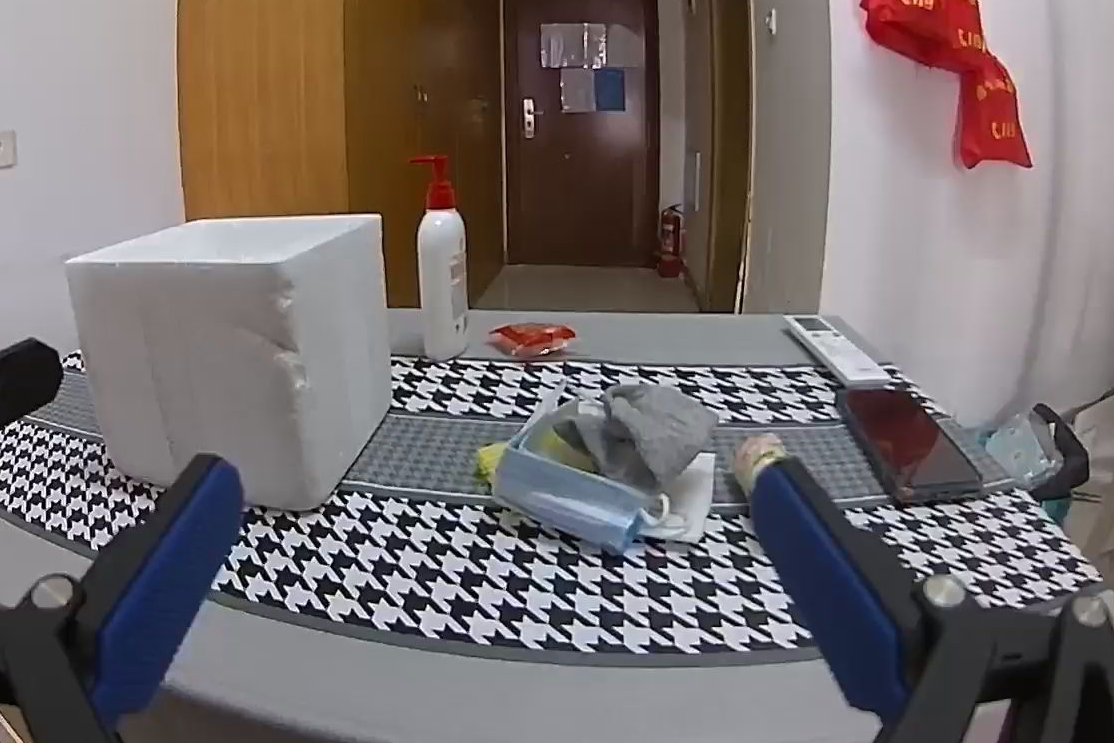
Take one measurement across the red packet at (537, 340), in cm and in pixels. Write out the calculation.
Real size ≈ 8.3 cm
Edge pixels: (491, 343), (572, 339)
Apparent size = √((572 − 491)² + (343 − 339)²) = 81 px
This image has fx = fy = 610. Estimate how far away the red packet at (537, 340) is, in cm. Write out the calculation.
Depth = focal length × real size ÷ apparent size = 610 × 8.3 ÷ 81 = 62.5 cm
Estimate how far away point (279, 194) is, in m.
1.695
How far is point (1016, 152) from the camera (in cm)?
110.7
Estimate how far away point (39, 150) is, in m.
1.147
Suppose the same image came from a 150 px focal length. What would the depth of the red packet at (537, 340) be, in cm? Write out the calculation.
Depth = focal length × real size ÷ apparent size = 150 × 8.3 ÷ 81 = 15.4 cm
